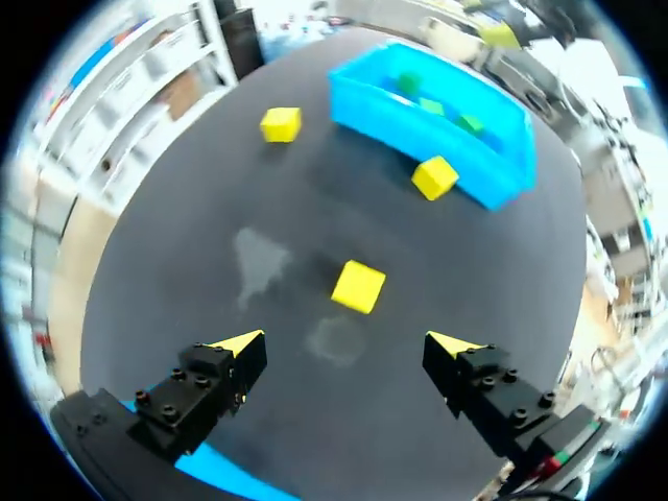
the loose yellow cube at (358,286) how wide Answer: It measures about 0.033 metres.
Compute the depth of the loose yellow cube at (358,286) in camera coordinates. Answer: 0.159 metres or so.
